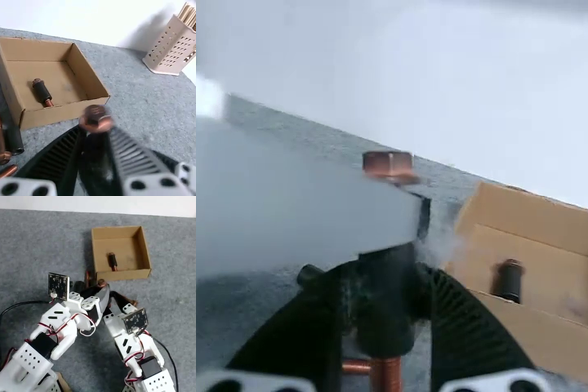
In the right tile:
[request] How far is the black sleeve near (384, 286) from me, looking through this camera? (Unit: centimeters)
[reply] 10.5 cm
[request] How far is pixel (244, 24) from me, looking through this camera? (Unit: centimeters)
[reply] 57.8 cm
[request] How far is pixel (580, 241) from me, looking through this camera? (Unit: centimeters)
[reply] 34.7 cm
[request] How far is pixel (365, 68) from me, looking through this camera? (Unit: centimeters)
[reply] 50.6 cm
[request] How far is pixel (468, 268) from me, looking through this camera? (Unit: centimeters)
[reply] 33.4 cm
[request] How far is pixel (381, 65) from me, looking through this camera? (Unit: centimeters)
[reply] 49.4 cm
